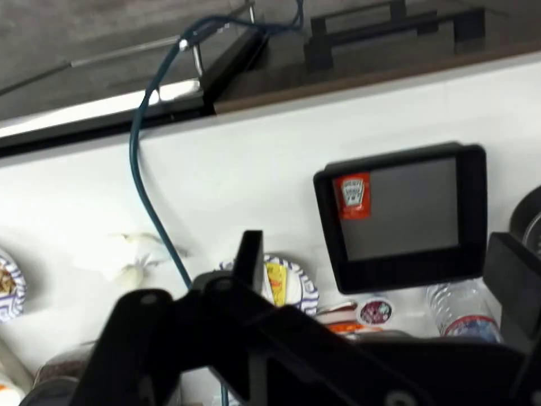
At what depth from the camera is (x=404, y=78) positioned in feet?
1.503

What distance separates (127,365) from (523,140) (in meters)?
0.466

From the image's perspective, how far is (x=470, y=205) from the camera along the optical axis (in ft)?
1.488

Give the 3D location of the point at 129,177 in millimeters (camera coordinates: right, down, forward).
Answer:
(-164, -30, 495)

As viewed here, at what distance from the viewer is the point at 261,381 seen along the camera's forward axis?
98 millimetres

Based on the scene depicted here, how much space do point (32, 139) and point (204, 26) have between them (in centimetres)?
26.7

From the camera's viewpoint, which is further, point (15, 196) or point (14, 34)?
point (14, 34)

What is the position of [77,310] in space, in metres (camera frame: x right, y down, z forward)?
(-0.281, 0.157, 0.622)

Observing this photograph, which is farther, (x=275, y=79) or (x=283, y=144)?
(x=275, y=79)

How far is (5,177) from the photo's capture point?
20.21 inches

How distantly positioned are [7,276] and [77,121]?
0.226 m

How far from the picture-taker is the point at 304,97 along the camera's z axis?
18.90 inches

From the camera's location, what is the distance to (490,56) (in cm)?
43.6

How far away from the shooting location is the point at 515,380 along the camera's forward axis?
71 millimetres

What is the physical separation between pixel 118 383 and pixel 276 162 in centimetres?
39.5

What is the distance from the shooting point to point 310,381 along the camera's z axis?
78mm

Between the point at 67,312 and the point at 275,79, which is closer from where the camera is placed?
the point at 275,79

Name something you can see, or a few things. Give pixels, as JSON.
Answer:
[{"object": "teal cable", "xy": [134, 149]}]
